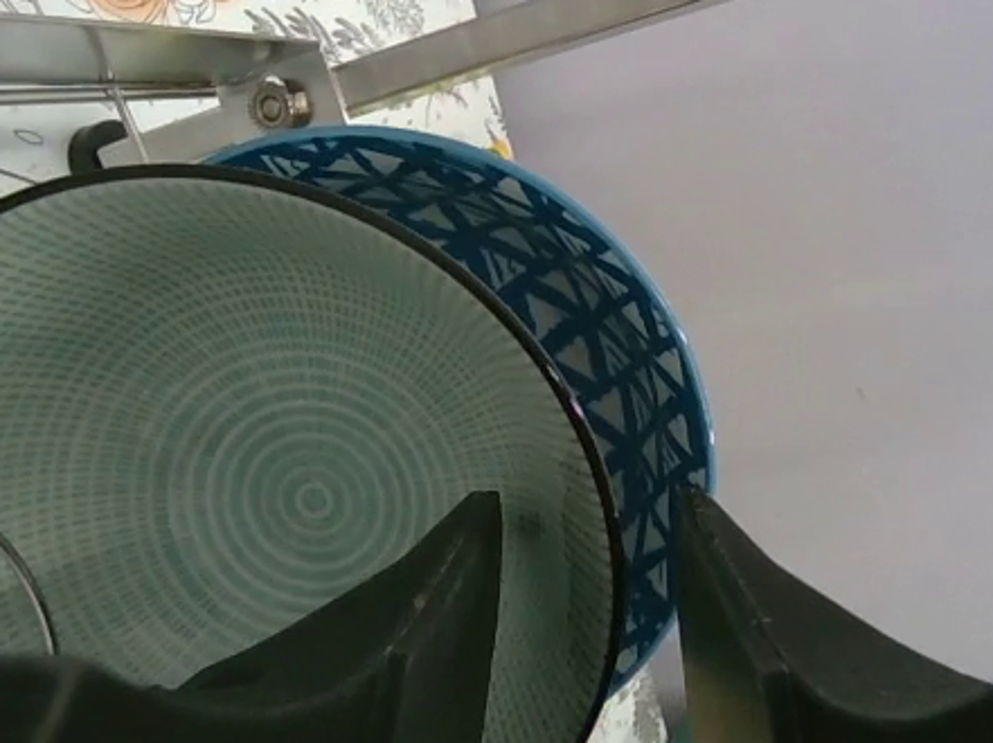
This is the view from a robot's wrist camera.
Which way should the dish rack at (266, 82) slide to get closer to the centre of the photo, right or left?
Right

Would someone who claims the dish rack at (266, 82) lies left of the image centre be mistaken?
No

